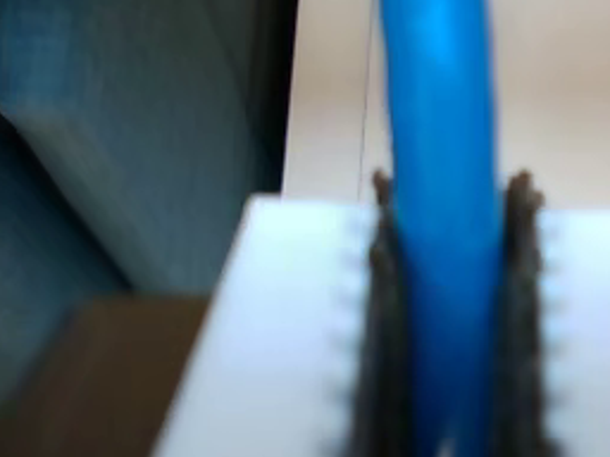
<question>So how far is pixel (177, 179) from pixel (344, 117) (cm)? Spell it out.</question>
<answer>Fifty-two centimetres.</answer>
<question>I need to know if pixel (156, 115) is closer than 61 centimetres to the camera. Return a boolean.</question>
<answer>False</answer>
<question>Does the gap between the lens and pixel (191, 29) exceed 100 centimetres? Return a boolean.</question>
<answer>True</answer>
